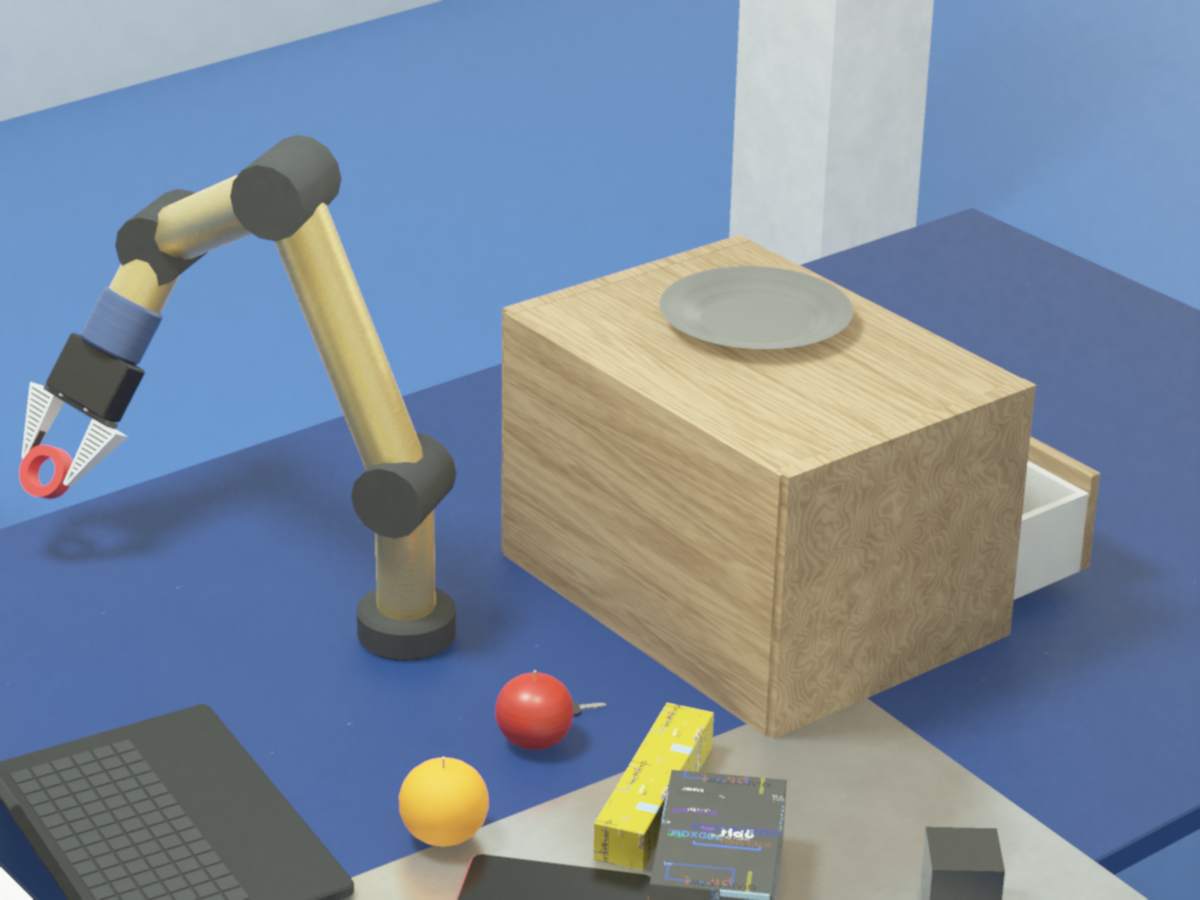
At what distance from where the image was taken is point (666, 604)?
2626 mm

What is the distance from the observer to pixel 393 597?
2.647 m

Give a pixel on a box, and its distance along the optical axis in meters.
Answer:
[719,838], 2.313 meters

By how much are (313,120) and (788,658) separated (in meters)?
3.322

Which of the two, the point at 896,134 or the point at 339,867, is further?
the point at 896,134

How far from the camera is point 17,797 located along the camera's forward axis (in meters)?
2.431

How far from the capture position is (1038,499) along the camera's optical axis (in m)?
2.804

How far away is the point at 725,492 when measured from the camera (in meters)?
2.500

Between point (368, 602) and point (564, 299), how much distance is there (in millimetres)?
351

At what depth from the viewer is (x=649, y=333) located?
8.771 feet

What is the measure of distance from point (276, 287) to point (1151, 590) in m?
2.457

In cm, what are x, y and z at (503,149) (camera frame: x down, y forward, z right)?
(-59.2, 552.9, -19.0)

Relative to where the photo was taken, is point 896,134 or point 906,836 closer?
point 906,836

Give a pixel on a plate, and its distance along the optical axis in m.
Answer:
(756,307), 2.719 m

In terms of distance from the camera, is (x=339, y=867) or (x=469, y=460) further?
(x=469, y=460)

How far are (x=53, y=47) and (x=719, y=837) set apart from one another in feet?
12.144

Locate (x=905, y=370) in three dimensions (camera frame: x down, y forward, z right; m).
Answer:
(-0.074, 2.614, 0.284)

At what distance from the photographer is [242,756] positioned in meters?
2.493

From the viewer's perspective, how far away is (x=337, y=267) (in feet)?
8.291
